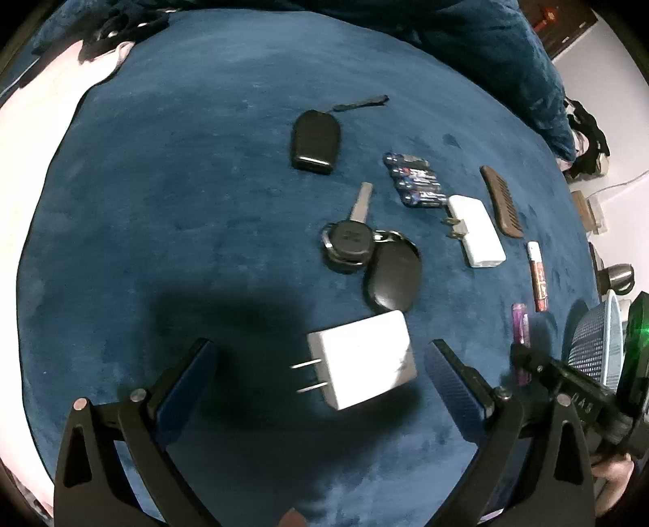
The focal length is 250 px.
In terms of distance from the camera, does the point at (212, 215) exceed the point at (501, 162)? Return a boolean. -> False
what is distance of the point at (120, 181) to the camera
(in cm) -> ~11.8 centimetres.
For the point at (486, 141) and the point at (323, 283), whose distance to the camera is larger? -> The point at (486, 141).
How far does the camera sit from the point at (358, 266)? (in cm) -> ~14.0 centimetres.
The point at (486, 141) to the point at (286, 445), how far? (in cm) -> ~42.1 centimetres.
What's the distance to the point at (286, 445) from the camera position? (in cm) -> ~10.7 centimetres.
